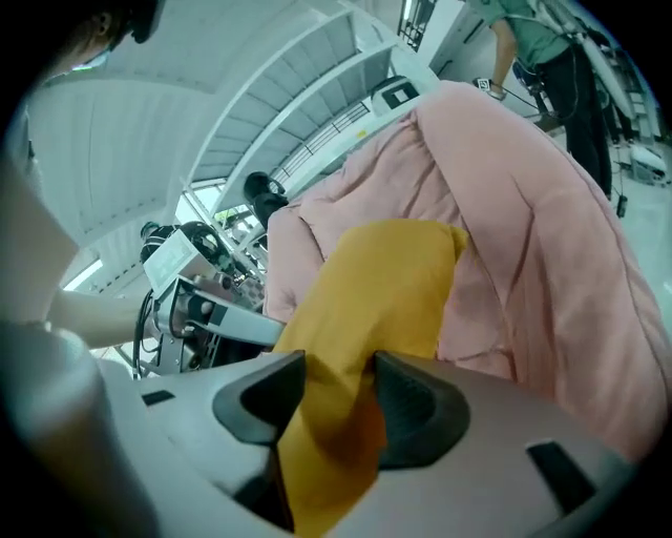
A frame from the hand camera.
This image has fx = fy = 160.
Input: Is the spot at x=217, y=305 more remote from the camera than the spot at x=307, y=141?
Output: No.
Input: How far does the spot at x=471, y=368 lie from the point of view of this shot? Use a full sentence.
Output: The spot at x=471, y=368 lies at roughly 21.0 cm from the camera.
Input: In this picture, how far from the camera is the spot at x=211, y=288? Use a full sentence.
Output: The photo places the spot at x=211, y=288 at a depth of 16.1 cm.
Input: How far away does the spot at x=369, y=338 sit from the point where this was shot? Use a full sentence.
Output: In camera coordinates, the spot at x=369, y=338 has a depth of 9.5 cm.
Input: camera to the spot at x=468, y=298 distance pls
Use a full sentence.
Output: Judging by eye, the spot at x=468, y=298 is 22.8 cm from the camera.
